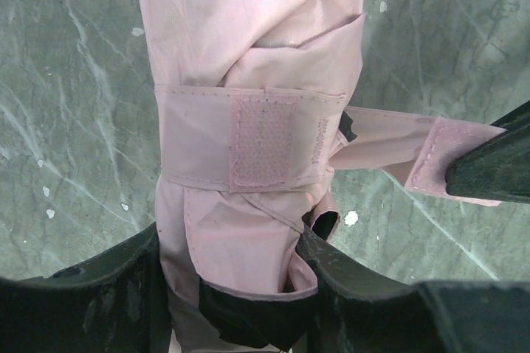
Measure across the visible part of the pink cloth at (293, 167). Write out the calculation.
Physical size ≈ 9.6 cm
Edge pixels: (159, 178), (453, 156)
Apparent size = √((453 − 159)² + (178 − 156)²) = 295 px
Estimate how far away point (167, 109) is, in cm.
9.2
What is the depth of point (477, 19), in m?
0.143
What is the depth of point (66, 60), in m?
0.138
